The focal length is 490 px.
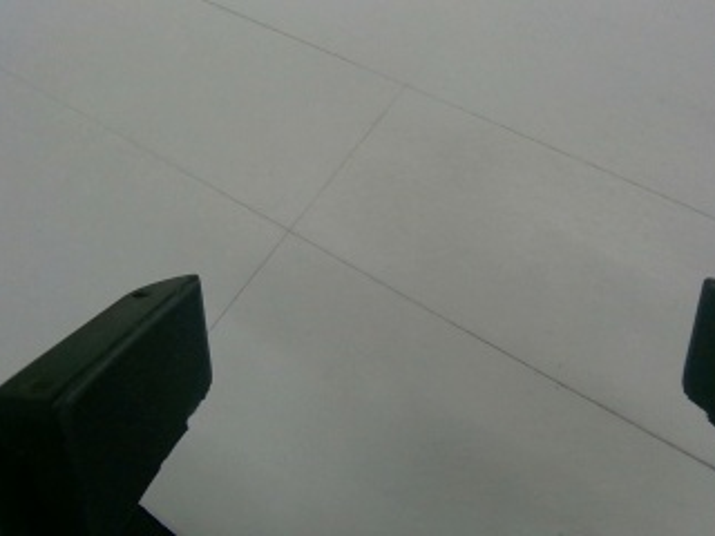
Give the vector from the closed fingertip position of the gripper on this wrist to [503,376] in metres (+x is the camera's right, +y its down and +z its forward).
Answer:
(0.034, 0.030, 0.058)

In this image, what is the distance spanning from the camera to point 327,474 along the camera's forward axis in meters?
0.165

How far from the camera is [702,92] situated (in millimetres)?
208

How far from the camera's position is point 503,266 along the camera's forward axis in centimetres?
18.6

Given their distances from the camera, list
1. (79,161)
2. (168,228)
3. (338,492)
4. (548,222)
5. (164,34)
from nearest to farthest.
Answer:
(338,492) → (548,222) → (168,228) → (79,161) → (164,34)

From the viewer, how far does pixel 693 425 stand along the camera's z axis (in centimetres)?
15.4

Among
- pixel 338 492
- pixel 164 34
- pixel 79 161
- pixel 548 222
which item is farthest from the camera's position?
pixel 164 34

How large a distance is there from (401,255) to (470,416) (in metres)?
0.067

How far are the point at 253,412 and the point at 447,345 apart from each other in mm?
74

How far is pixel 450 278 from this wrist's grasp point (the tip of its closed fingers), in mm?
78

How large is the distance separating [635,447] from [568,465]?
24 millimetres

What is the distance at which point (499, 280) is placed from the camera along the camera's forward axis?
0.604 ft

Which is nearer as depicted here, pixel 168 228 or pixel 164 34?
pixel 168 228

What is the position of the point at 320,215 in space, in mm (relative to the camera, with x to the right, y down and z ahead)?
(-15, -22, 207)

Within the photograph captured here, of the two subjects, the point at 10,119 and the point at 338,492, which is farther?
the point at 10,119

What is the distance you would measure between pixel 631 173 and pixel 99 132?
244 millimetres

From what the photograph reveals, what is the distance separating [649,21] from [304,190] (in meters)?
0.191

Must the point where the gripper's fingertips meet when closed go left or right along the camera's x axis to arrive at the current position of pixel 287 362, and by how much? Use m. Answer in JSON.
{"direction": "left", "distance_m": 0.044}

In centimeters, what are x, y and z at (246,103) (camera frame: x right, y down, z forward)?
(-5.3, -7.9, 23.8)

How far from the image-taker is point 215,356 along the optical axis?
0.187m

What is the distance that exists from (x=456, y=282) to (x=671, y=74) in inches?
5.81

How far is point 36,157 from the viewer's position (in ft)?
0.787

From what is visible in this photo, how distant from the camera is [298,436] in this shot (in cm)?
17.1

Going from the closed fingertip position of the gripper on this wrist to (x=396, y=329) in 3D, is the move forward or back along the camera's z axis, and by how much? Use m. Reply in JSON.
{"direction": "forward", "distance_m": 0.071}

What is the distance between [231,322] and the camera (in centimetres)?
19.2

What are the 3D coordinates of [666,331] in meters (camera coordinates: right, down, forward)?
(0.113, 0.023, 0.168)

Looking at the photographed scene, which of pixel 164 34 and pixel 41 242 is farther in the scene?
pixel 164 34
